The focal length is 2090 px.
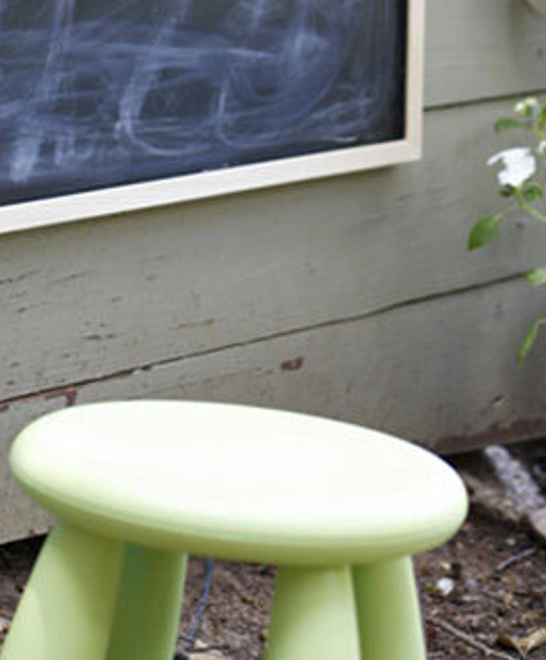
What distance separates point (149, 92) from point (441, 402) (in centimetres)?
97

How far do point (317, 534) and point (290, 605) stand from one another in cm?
11

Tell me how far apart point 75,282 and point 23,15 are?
16.5 inches

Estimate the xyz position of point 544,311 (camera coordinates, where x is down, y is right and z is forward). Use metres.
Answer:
(-0.04, 0.51, 3.93)

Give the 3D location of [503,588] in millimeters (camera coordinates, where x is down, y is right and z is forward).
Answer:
(426, 382, 3479)

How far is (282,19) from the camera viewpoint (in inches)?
129

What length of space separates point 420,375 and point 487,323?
0.62 feet

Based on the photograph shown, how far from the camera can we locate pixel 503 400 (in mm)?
3908

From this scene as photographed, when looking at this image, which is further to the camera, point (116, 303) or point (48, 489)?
point (116, 303)

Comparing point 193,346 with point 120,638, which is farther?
point 193,346

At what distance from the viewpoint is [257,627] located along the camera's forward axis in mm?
3213

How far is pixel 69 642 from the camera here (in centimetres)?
222

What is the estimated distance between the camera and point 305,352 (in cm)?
349

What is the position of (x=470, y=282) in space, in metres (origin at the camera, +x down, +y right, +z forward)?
(-0.09, 0.36, 3.75)

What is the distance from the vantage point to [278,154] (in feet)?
10.9

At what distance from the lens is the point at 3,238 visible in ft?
9.77

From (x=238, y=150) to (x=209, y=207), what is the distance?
10 cm

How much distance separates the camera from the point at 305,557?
211cm

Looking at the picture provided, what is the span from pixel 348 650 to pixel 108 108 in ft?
3.75

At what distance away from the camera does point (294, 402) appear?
349 centimetres
